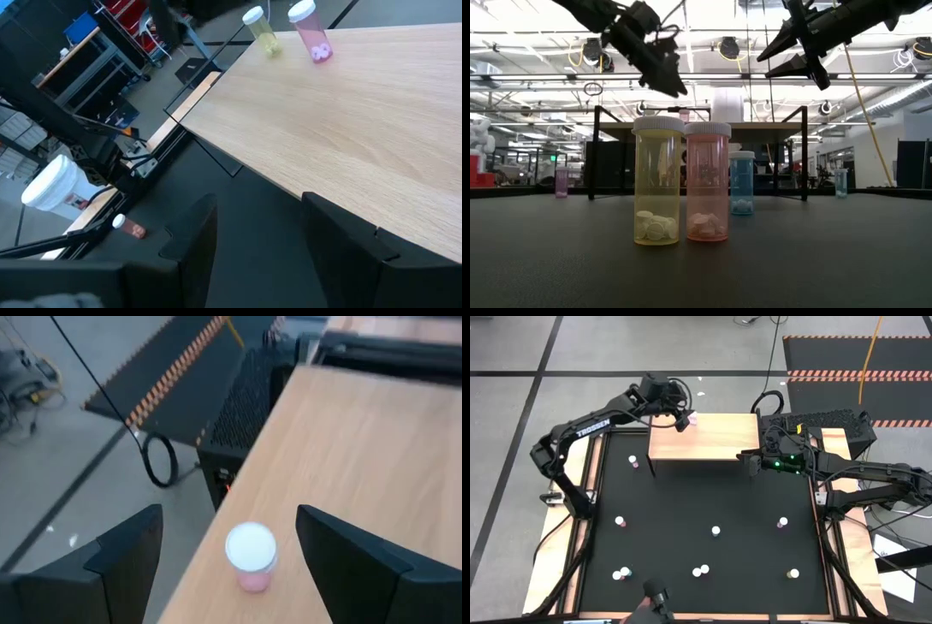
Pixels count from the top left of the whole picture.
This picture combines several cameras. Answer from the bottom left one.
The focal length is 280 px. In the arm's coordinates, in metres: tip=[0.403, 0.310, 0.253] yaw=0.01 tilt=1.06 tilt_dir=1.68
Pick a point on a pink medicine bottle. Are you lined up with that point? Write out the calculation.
Pink medicine bottle: pixel (250, 555)
Spot straight below the gripper: (237, 564)
Error right in the image ≈ 0.007 m
Error up in the image ≈ 0.004 m
Image right, in the arm's axes = (cos(yaw), sin(yaw)) = (cos(0.01), sin(0.01)) = (1.000, 0.010)
Image up, in the arm's axes = (-sin(yaw), cos(yaw)) = (-0.010, 1.000)
Move = error right * image right + error up * image up = 0.007 * (1.000, 0.010) + 0.004 * (-0.010, 1.000) = (0.007, 0.004) m
Target = tip + move = (0.403, 0.310) + (0.007, 0.004) = (0.410, 0.314) m
Distance to move = sqrt(0.007^2 + 0.004^2) = 0.008 m
Lined up (within 0.02 m)? 0.008 < 0.02, so yes
